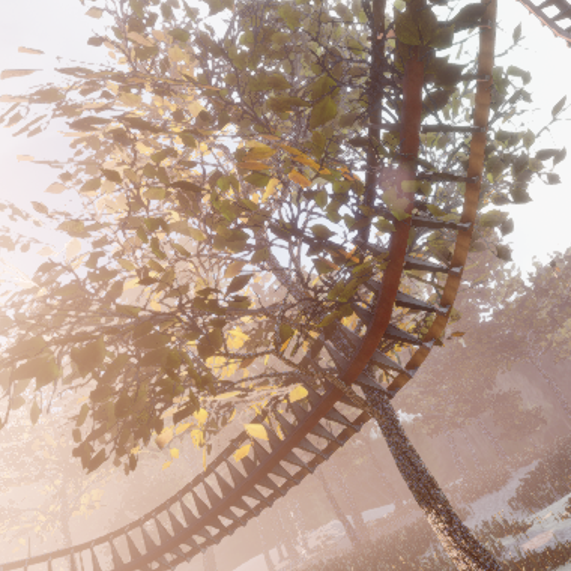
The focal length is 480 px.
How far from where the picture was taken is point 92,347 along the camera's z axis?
823 centimetres

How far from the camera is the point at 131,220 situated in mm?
11622

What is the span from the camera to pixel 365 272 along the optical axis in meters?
10.4

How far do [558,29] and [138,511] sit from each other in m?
53.2

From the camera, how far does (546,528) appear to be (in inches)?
1093

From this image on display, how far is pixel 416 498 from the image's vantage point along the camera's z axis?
11.3 m

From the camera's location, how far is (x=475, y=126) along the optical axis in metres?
8.57

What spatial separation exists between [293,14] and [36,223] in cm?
752

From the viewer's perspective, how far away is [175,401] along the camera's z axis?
32.2ft

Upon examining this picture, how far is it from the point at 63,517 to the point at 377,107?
1605 inches

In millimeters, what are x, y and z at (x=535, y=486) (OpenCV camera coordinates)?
(20769, 16242, 43656)

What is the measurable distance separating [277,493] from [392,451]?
694 centimetres

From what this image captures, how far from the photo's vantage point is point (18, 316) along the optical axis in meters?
9.87

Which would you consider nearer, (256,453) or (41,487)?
(256,453)

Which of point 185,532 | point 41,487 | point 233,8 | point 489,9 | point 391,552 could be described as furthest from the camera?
point 41,487

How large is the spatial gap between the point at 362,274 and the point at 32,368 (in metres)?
6.51

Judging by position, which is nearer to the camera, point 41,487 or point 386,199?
point 386,199

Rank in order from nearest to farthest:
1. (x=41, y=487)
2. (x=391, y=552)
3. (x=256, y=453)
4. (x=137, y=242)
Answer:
(x=137, y=242), (x=256, y=453), (x=391, y=552), (x=41, y=487)

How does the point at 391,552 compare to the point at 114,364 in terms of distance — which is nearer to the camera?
the point at 114,364

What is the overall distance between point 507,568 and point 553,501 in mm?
16723

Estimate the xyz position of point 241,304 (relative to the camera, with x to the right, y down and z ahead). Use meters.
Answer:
(-0.91, 0.31, 9.82)

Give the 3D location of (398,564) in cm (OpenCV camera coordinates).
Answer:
(716, 1740, 3397)

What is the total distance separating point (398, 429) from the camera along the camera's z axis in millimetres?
11754
